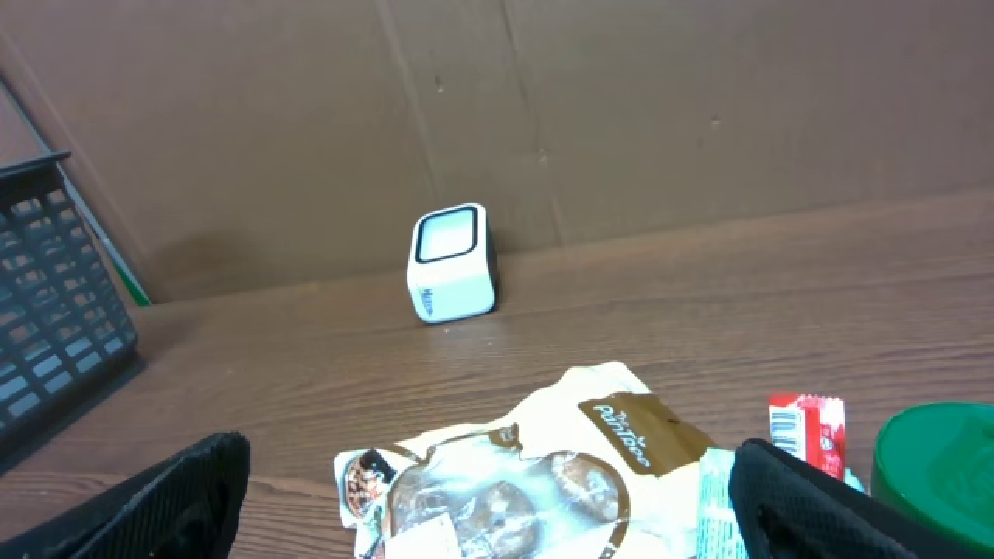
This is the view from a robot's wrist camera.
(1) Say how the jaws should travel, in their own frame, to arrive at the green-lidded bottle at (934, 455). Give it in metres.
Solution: Right 0.154 metres, down 0.058 metres, forward 0.062 metres.
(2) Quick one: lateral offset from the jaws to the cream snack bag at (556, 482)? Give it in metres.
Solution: Right 0.036 metres.
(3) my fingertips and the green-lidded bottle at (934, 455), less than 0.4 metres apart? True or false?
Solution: True.
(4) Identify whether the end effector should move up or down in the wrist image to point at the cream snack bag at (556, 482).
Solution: Down.
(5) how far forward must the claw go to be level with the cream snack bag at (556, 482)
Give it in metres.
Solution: About 0.143 metres.
